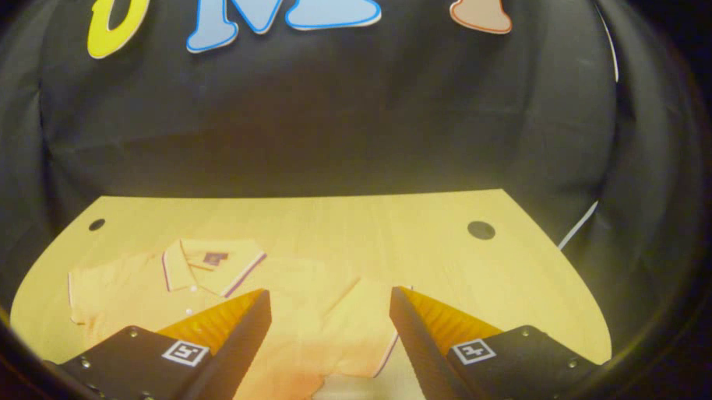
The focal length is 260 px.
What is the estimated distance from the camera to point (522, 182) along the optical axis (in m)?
0.524

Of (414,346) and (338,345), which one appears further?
(338,345)

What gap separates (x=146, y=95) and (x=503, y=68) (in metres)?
0.750

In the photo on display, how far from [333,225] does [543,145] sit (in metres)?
0.513

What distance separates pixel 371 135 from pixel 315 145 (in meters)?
0.110

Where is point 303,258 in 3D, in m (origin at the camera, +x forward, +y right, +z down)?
(0.362, -0.078, 0.102)

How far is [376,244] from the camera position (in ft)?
1.290

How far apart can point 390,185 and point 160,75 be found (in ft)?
1.878

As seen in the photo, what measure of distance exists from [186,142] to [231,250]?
0.292 metres

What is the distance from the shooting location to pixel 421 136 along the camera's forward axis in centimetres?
45.2

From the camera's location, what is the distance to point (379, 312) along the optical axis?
27.4 cm

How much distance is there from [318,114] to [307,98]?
0.038 metres

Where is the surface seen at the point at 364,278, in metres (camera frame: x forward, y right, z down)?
(0.327, 0.013, 0.123)

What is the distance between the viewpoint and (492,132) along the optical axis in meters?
0.447

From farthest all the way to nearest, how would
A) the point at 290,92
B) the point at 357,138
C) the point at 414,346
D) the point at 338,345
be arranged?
the point at 357,138, the point at 290,92, the point at 338,345, the point at 414,346

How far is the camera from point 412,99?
0.403 m

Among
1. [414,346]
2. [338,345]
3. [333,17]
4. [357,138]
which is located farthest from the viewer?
[357,138]

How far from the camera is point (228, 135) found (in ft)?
1.400

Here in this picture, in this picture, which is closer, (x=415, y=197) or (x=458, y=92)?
(x=458, y=92)

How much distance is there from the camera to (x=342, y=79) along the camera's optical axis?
377 millimetres

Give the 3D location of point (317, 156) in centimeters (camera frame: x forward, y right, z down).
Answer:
(47.0, -7.4, -9.6)

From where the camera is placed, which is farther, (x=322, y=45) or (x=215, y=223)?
(x=215, y=223)

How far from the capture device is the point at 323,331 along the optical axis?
24.7 cm
